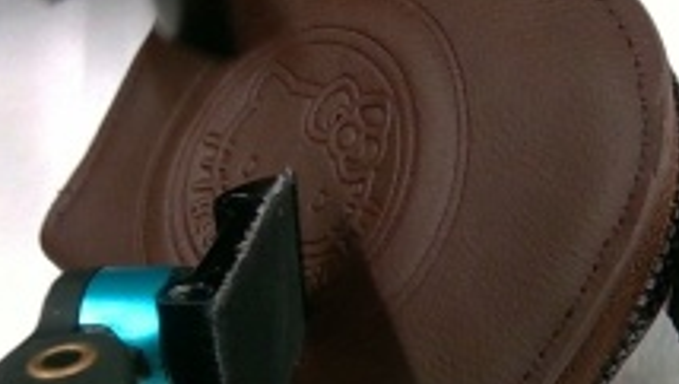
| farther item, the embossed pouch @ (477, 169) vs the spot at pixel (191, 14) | The spot at pixel (191, 14). |
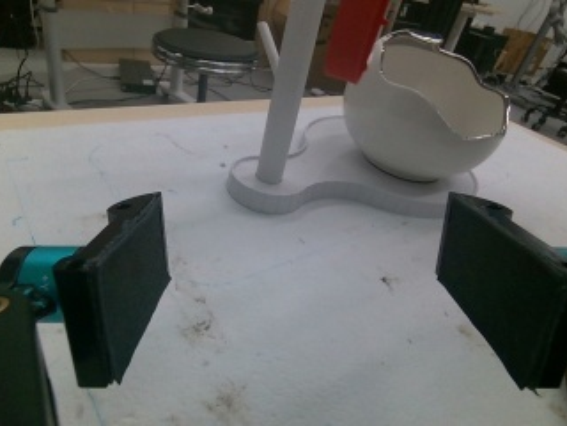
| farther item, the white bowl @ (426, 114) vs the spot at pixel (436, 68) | The spot at pixel (436, 68). |
